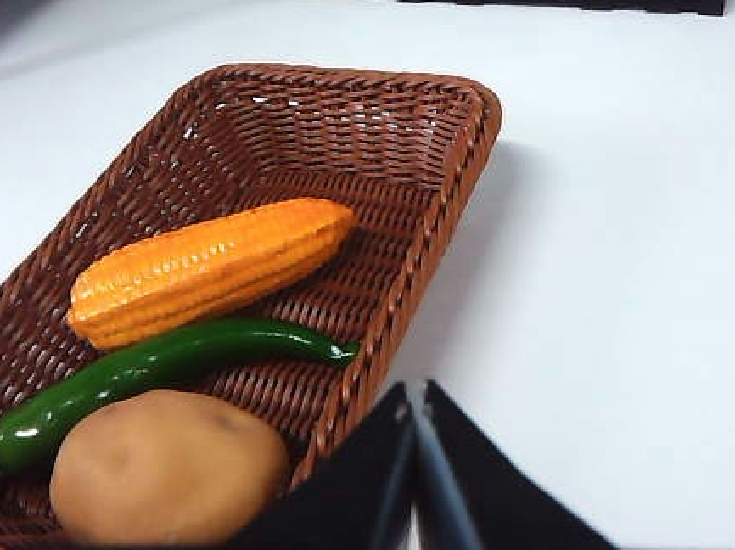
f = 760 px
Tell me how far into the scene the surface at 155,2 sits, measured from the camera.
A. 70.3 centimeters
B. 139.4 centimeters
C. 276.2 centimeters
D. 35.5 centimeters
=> A. 70.3 centimeters
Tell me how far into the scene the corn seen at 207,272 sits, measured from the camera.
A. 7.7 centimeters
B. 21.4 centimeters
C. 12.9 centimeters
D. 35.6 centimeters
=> D. 35.6 centimeters
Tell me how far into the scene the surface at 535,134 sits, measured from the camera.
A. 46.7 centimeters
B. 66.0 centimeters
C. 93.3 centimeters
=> A. 46.7 centimeters
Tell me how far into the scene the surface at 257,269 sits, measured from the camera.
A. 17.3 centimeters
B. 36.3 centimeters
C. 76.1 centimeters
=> B. 36.3 centimeters
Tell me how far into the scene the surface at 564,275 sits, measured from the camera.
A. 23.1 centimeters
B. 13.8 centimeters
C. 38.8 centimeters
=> C. 38.8 centimeters
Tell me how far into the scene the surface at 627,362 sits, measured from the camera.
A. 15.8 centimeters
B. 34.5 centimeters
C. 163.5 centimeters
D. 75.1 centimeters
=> B. 34.5 centimeters
